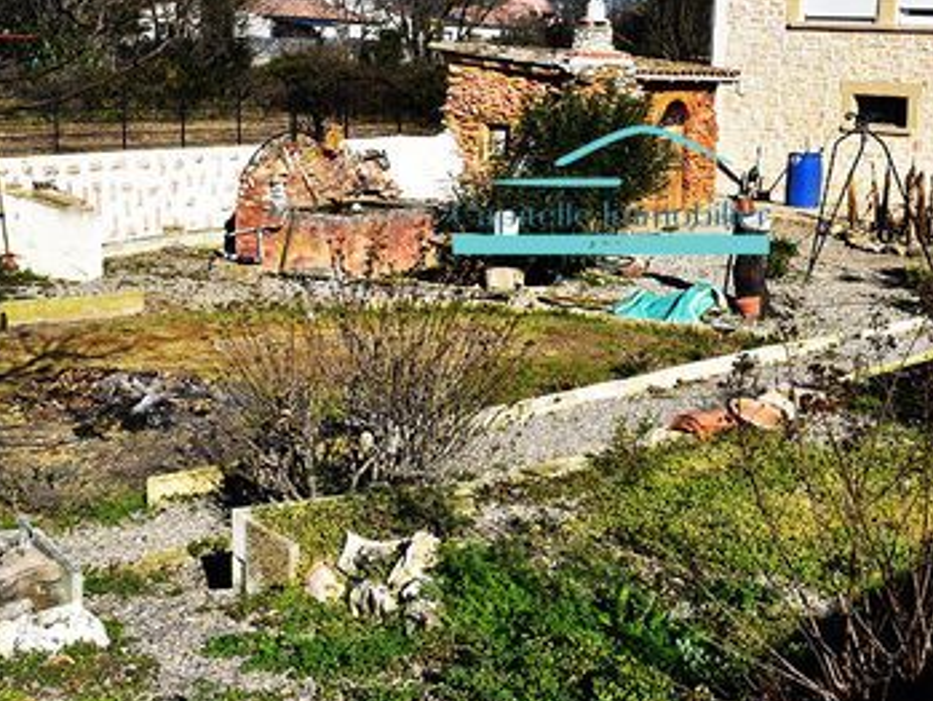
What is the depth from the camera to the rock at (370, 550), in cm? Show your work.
Edges: (339, 551), (400, 551)
True span across the view ≈ 28.9 cm
Span in pixels = 400 - 339 = 61 px
Focal length ≈ 1400 px
Distance from the camera = focal length · true span / span in pixels = 1400 · 28.9 / 61 = 663.3 cm
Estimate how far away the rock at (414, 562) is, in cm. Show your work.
Edges: (429, 532), (398, 593)
True span across the view ≈ 32.0 cm
Span in pixels = √((429 - 398)² + (593 - 532)²) = 68 px
Distance from the camera = focal length · true span / span in pixels = 1400 · 32.0 / 68 = 658.8 cm
